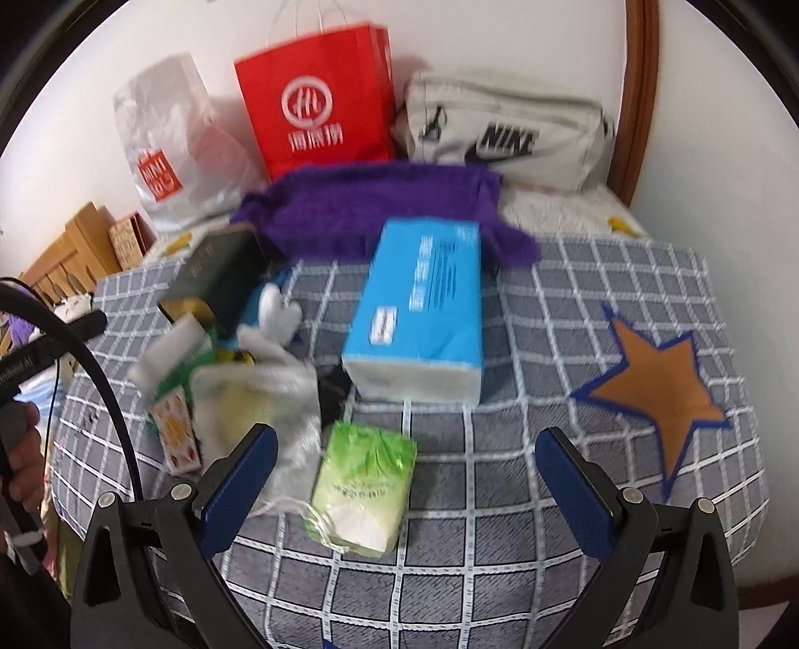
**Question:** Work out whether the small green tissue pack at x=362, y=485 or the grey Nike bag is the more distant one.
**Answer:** grey Nike bag

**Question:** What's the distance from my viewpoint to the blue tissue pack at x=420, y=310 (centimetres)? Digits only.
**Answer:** 20.1

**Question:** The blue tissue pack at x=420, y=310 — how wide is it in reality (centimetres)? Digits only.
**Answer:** 8.6

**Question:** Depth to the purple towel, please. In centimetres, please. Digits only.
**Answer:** 39.6

